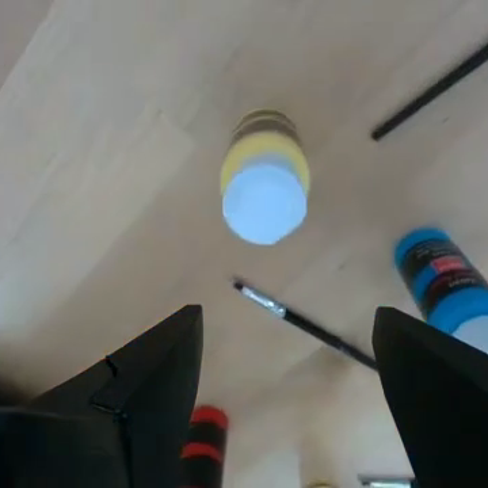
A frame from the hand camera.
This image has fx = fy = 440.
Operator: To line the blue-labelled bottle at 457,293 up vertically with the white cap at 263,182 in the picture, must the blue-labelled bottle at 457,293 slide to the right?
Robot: No
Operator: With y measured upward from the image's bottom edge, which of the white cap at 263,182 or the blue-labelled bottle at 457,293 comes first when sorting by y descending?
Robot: The white cap
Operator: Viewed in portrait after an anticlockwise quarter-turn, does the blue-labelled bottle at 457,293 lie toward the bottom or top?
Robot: Top
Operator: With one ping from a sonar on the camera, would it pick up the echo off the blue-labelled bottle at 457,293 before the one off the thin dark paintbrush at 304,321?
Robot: Yes
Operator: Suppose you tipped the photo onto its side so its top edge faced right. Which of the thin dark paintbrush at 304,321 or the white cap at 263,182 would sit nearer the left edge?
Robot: The thin dark paintbrush
